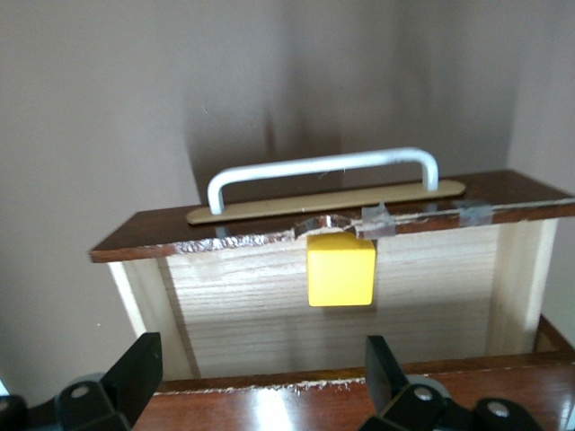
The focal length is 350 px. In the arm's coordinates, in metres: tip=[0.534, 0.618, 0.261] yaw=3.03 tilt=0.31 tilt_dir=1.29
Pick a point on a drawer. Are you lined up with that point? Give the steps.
Drawer: at (260, 310)
Going straight down, the gripper lands at: (289, 175)
Offset right in the picture ≈ -0.024 m
Offset up in the picture ≈ -0.095 m
Picture right, in the arm's axes = (cos(yaw), sin(yaw)) = (cos(3.03), sin(3.03)) = (-0.994, 0.111)
Picture up, in the arm's axes = (-sin(yaw), cos(yaw)) = (-0.111, -0.994)
Move = offset right × picture right + offset up × picture up = -0.024 × (-0.994, 0.111) + (-0.095) × (-0.111, -0.994) = (0.034, 0.092) m
Goal = tip + move = (0.534, 0.618) + (0.034, 0.092) = (0.568, 0.710) m
Length of the move = √(0.034² + 0.092²) = 0.098 m
Lined up (within 0.02 m)? 0.098 ≥ 0.02, so no
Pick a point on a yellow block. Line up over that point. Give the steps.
Yellow block: at (340, 269)
Going straight down, the gripper lands at: (289, 175)
Offset right in the picture ≈ 0.045 m
Offset up in the picture ≈ -0.020 m
Picture right, in the arm's axes = (cos(yaw), sin(yaw)) = (cos(3.03), sin(3.03)) = (-0.994, 0.111)
Picture up, in the arm's axes = (-sin(yaw), cos(yaw)) = (-0.111, -0.994)
Move = offset right × picture right + offset up × picture up = 0.045 × (-0.994, 0.111) + (-0.020) × (-0.111, -0.994) = (-0.043, 0.025) m
Goal = tip + move = (0.534, 0.618) + (-0.043, 0.025) = (0.491, 0.643) m
Length of the move = √((-0.043)² + 0.025²) = 0.050 m
Lined up before the move (within 0.02 m)? 0.050 ≥ 0.02, so no
